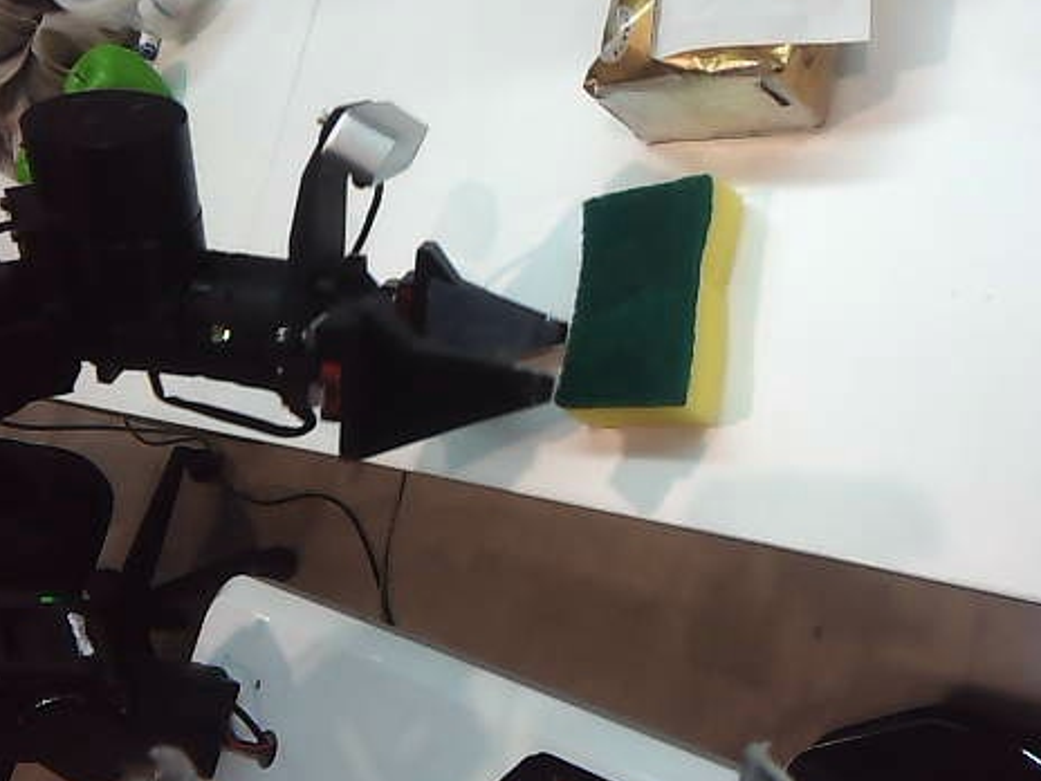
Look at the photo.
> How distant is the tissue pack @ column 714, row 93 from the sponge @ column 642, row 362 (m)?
approximately 0.116 metres
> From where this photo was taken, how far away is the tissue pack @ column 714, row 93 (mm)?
approximately 427 millimetres
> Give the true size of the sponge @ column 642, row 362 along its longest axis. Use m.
approximately 0.104 metres
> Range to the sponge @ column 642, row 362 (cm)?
approximately 42.6 centimetres
